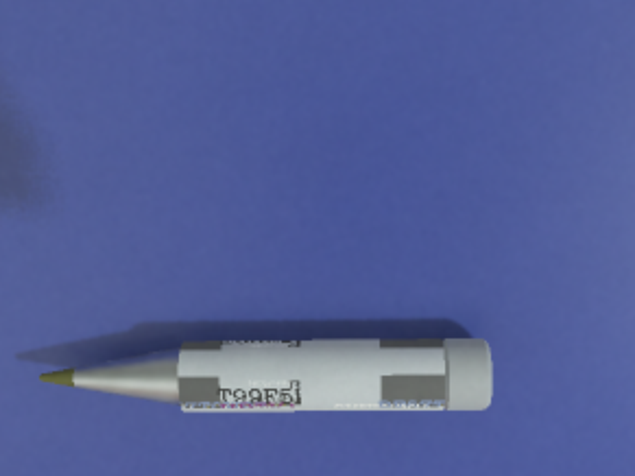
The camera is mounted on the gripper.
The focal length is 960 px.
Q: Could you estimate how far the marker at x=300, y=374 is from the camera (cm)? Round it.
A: 22 cm
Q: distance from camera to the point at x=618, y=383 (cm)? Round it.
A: 24 cm
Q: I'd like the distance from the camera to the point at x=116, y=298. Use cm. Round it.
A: 24 cm
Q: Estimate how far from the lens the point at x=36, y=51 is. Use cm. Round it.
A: 22 cm
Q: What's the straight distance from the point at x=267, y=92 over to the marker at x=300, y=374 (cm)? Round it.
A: 7 cm
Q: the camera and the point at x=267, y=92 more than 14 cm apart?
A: yep
